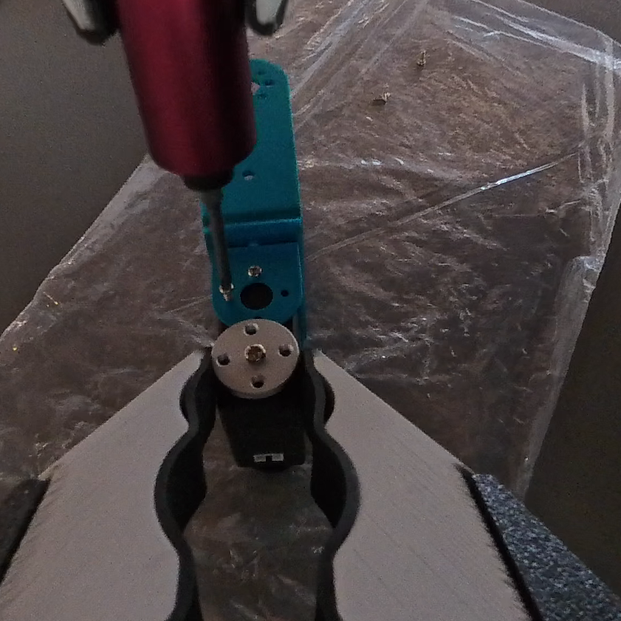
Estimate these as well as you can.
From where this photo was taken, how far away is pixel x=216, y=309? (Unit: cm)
15.0 centimeters
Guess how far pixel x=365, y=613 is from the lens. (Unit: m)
0.068 meters
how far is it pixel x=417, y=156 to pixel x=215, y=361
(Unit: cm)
14.7 centimeters
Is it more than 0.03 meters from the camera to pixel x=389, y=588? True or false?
True
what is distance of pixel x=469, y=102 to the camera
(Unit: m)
0.265 meters
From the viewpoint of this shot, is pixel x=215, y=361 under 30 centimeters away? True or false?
True
